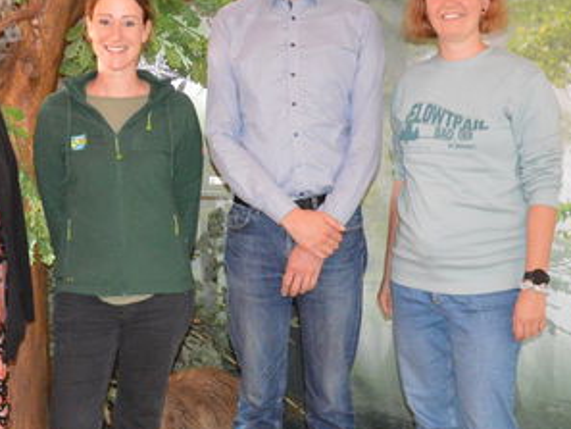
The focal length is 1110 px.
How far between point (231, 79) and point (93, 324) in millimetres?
750

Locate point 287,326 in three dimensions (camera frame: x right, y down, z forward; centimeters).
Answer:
(0, 30, 301)

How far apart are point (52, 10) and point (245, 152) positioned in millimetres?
1133

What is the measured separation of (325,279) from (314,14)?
70 centimetres

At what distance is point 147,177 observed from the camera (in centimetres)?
284

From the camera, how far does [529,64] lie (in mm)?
2917

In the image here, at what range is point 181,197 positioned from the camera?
2949 mm

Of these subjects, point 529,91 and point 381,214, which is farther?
point 381,214

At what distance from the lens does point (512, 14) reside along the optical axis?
4.05 meters

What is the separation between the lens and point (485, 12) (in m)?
2.95

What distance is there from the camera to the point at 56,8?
145 inches

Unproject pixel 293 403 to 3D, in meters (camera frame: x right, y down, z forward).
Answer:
(0.03, 0.79, 4.65)

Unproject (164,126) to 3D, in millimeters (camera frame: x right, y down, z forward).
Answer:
(-315, -230, 2869)

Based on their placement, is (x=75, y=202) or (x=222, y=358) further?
(x=222, y=358)

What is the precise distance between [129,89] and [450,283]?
0.97 meters

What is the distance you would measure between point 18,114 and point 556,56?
73.6 inches

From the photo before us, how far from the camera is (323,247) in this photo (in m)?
2.83

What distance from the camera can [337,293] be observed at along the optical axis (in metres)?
2.92

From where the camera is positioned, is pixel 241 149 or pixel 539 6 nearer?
pixel 241 149

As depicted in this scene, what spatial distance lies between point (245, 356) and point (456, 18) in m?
1.04

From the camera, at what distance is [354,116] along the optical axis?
2932 millimetres
